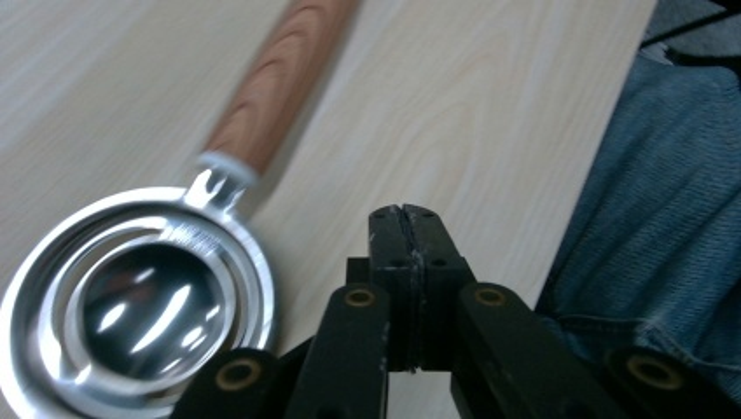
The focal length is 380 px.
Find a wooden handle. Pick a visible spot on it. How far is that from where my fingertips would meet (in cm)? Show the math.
Where the fingertips would meet: at (403, 234), depth: about 11.4 cm
Wooden handle: at (250, 130), depth: about 13.4 cm
Forward = object depth - fingertip depth = 13.4 - 11.4 = 2.0 cm
Right of the fingertips: about -5.2 cm
Down from the fingertips: about -3.6 cm
Straight-line distance = sqrt(forward^2 + right^2 + down^2) = sqrt(2.0^2 + (-5.2)^2 + (-3.6)^2) = 6.6 cm
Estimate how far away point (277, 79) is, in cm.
14.1
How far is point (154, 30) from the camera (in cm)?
14.7
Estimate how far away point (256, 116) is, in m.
0.136
